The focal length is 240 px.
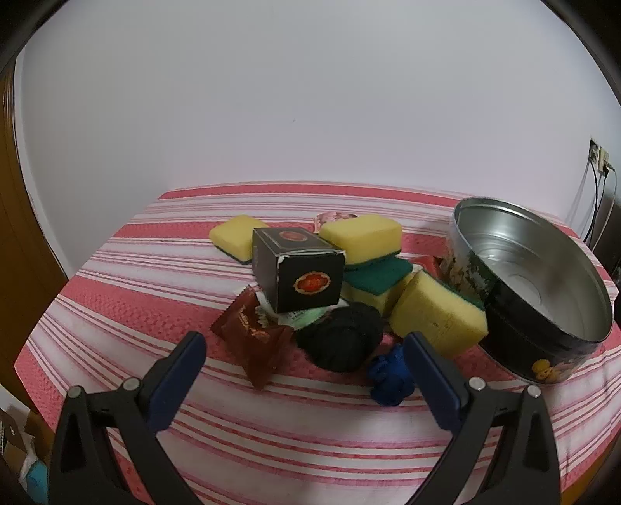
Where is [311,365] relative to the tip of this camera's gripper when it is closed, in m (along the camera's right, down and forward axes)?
(0.002, 0.046, 0.042)

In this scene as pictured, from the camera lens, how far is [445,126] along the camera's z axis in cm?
32.9

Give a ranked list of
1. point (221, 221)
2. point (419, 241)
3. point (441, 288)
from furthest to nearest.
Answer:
point (221, 221) > point (419, 241) > point (441, 288)

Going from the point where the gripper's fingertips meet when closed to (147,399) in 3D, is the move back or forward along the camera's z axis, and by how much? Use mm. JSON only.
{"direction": "back", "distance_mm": 74}

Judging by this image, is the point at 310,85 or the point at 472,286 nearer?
the point at 472,286

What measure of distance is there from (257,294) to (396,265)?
12.2 centimetres

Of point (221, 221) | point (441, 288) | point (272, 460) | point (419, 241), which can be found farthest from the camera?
point (221, 221)

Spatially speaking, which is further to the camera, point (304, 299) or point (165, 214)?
point (165, 214)

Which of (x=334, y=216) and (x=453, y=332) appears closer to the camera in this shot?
(x=453, y=332)

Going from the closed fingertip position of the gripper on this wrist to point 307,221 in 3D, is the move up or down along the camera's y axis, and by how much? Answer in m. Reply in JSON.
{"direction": "up", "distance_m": 0.093}

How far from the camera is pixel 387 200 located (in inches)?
15.79

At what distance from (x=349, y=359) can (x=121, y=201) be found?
1001 mm

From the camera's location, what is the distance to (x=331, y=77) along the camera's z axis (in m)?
0.338

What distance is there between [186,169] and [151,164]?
15.2 cm

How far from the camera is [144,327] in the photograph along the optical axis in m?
0.202

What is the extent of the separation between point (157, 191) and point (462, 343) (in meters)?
0.818

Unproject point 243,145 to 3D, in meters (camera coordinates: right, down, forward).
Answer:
(-0.145, -0.259, 0.474)

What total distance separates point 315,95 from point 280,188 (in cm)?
20.1

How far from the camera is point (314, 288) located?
0.567 ft

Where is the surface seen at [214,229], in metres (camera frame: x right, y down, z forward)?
(-0.123, -0.041, 0.292)

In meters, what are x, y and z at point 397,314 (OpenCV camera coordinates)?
(0.067, 0.041, 0.169)

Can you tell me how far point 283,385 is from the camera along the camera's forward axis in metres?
0.161

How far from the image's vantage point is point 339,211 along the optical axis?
369 mm

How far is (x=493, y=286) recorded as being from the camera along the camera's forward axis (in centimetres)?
14.5

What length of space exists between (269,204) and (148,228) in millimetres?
244

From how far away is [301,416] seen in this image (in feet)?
0.463

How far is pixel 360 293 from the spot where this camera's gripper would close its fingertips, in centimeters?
6.8
